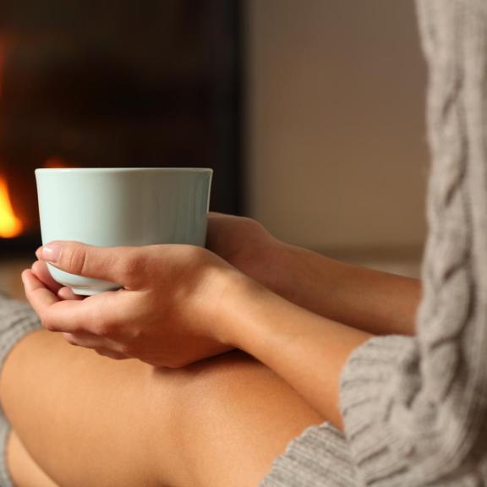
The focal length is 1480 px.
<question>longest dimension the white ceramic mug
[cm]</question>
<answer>9.8</answer>
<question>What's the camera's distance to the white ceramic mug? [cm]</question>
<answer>85.2</answer>
